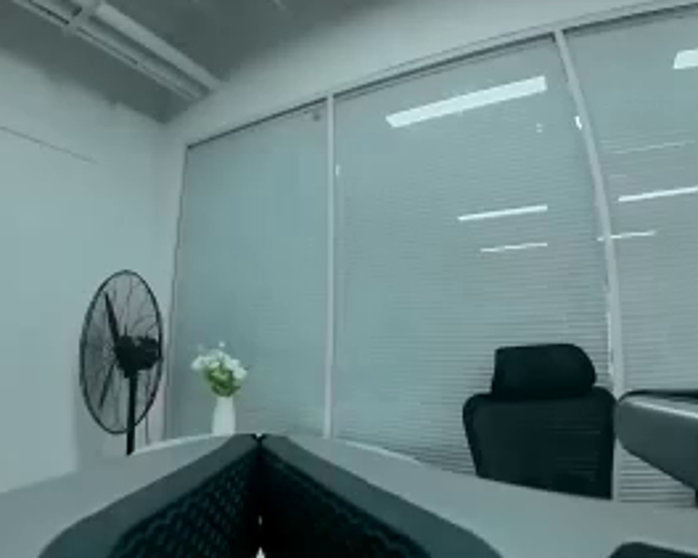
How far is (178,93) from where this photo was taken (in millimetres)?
2347

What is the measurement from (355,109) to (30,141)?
1.82 meters

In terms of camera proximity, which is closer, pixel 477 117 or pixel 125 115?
pixel 477 117

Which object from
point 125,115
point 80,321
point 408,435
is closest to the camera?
point 408,435

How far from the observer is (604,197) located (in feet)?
4.54

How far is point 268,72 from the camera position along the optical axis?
218.5cm

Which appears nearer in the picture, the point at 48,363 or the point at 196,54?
the point at 48,363

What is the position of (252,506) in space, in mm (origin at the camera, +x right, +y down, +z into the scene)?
(-25, 64, 103)

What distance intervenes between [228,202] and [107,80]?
1.27 metres

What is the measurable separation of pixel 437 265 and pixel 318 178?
743 mm

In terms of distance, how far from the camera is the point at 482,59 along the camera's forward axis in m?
1.64

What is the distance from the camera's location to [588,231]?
4.604 feet

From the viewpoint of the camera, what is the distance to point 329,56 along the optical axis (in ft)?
6.55

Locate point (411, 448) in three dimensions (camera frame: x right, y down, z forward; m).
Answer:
(0.260, 0.677, 1.578)

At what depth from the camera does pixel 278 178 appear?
2.06 m

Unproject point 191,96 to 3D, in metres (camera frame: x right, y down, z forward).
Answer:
(-1.040, -1.243, 2.379)

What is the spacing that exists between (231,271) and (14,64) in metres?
1.78

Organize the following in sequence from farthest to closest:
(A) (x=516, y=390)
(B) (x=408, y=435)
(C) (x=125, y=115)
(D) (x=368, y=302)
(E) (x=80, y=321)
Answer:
(C) (x=125, y=115) → (E) (x=80, y=321) → (D) (x=368, y=302) → (B) (x=408, y=435) → (A) (x=516, y=390)

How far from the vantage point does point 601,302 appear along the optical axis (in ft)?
4.46

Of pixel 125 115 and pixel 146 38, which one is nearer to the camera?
pixel 146 38

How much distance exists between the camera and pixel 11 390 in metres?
1.58

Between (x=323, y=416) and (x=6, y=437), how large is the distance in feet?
5.39

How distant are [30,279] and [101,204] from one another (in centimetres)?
64.9
